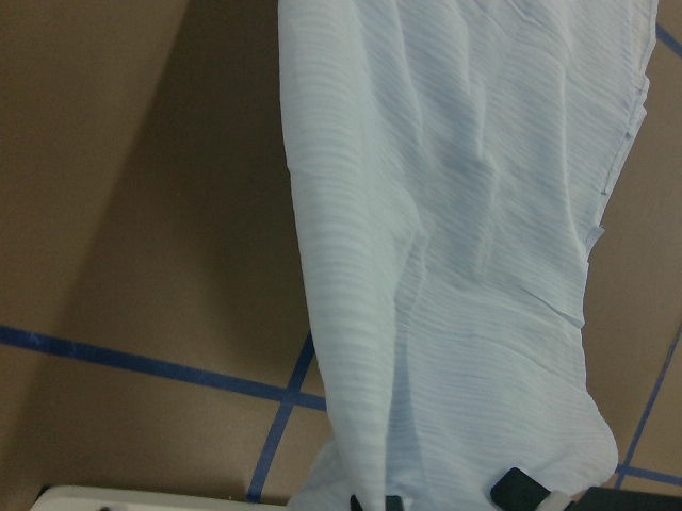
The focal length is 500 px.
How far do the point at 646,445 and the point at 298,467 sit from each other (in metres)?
0.393

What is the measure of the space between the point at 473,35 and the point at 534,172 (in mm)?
109

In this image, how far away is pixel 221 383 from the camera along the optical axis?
0.322 m

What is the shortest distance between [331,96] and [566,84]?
0.855 ft

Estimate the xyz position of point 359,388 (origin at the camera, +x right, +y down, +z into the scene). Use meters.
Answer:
(0.006, 0.044, 0.168)

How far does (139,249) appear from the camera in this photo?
288 millimetres

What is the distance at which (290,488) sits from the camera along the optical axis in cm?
35.6

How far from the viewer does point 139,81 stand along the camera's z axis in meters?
0.274

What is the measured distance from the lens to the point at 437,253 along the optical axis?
13.88 inches

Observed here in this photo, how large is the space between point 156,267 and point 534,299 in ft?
0.935

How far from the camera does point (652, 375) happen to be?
50.7 centimetres

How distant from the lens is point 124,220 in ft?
0.924

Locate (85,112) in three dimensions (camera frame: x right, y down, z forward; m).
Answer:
(-0.137, -0.079, 0.266)

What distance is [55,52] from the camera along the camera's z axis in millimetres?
256

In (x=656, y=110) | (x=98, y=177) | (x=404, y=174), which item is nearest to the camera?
(x=98, y=177)

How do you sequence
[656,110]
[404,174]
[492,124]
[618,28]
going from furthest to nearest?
1. [656,110]
2. [618,28]
3. [492,124]
4. [404,174]

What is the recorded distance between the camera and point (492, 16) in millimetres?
348

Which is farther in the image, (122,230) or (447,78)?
(447,78)

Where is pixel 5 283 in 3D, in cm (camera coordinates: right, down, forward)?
(-17.9, 1.4, 26.4)

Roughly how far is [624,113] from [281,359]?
1.166 feet

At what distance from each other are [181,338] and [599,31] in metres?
0.396

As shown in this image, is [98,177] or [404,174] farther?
[404,174]

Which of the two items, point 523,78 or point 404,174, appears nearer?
point 404,174
